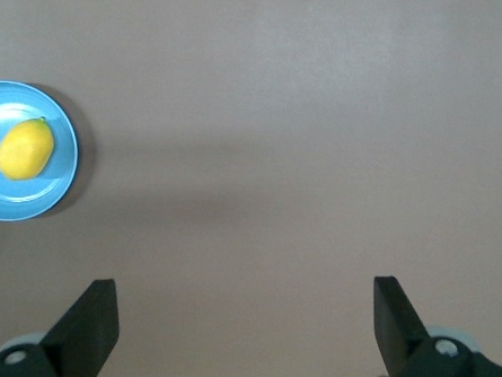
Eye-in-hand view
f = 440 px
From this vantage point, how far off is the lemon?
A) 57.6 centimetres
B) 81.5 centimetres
A)
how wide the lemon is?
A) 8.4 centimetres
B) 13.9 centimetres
A)
